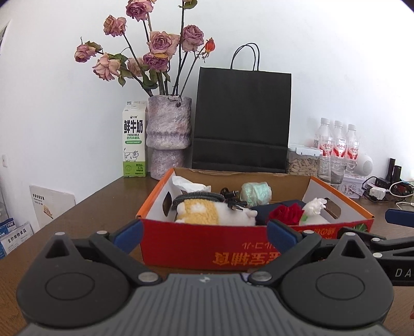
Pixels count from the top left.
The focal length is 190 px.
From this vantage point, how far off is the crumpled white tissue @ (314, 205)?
0.263 m.
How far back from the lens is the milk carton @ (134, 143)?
0.548 m.
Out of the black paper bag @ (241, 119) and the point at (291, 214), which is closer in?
The point at (291, 214).
